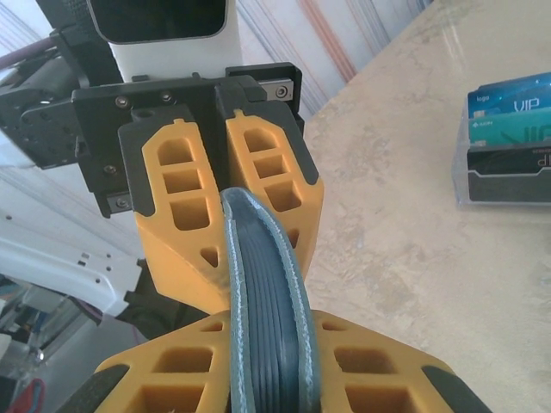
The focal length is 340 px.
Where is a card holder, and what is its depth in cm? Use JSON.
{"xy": [265, 266], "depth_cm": 7.7}
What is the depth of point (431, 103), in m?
0.515
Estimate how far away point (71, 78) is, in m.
0.215
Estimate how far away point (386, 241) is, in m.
0.419
